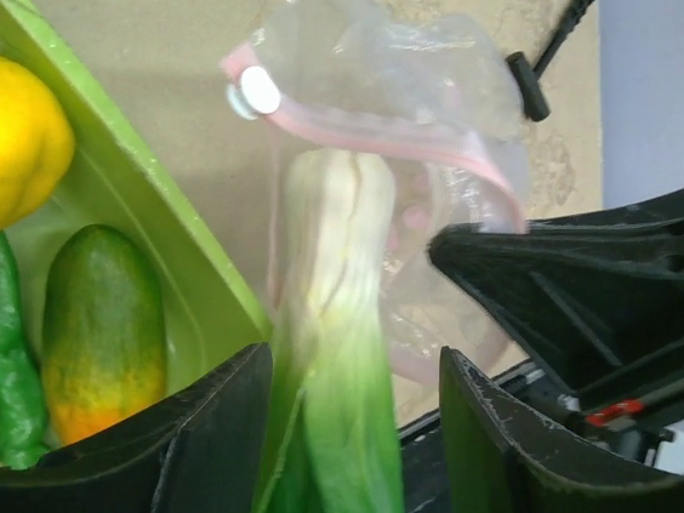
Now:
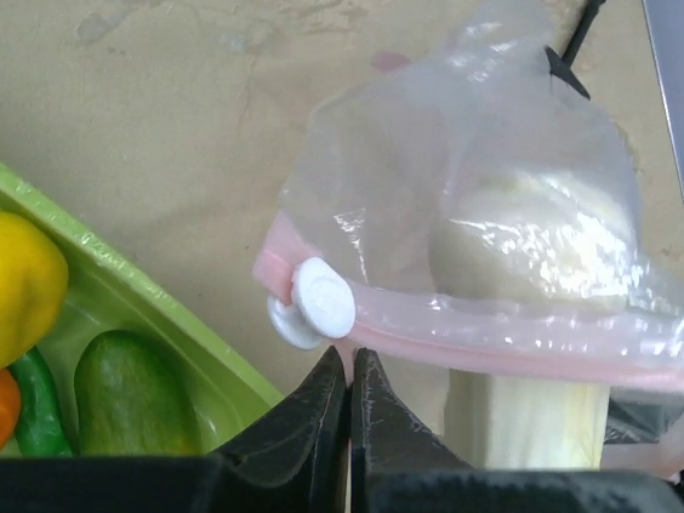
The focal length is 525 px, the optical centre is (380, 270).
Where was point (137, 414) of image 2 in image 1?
[120, 314]
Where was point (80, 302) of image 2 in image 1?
[62, 196]
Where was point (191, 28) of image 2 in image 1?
out of view
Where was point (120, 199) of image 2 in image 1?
[115, 94]
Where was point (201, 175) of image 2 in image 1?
[201, 91]
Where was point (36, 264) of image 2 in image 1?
[54, 128]
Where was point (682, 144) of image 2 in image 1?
[606, 175]
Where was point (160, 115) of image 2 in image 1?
[170, 19]
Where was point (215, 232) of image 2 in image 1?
[205, 153]
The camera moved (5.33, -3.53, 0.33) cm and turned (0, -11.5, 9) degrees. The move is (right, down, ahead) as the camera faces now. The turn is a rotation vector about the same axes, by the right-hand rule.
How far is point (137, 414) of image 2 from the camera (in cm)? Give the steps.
In image 1: (120, 314)
Lens distortion: small
Corrected for the turn = (120, 314) rotated by (0, 11.5, -9) degrees = (250, 340)
Disparity in x = 250 − 137 = 113 px
Pixels from centre = 250 − 380 = -130 px
Depth = (focal length × move right − pixels from centre × move ahead) ÷ disparity = (525 × 5.33 − (-130) × 0.33) ÷ 113 = (2798.25 − (-42.9)) ÷ 113 = 2841.15 ÷ 113 = 25.1 cm
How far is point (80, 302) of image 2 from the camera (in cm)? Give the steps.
In image 1: (62, 196)
Lens distortion: small
Corrected for the turn = (62, 196) rotated by (0, 11.5, -9) degrees = (185, 241)
Disparity in x = 185 − 80 = 105 px
Pixels from centre = 185 − 380 = -195 px
Depth = (focal length × move right − pixels from centre × move ahead) ÷ disparity = (525 × 5.33 − (-195) × 0.33) ÷ 105 = (2798.25 − (-64.35)) ÷ 105 = 2862.6 ÷ 105 = 27.3 cm
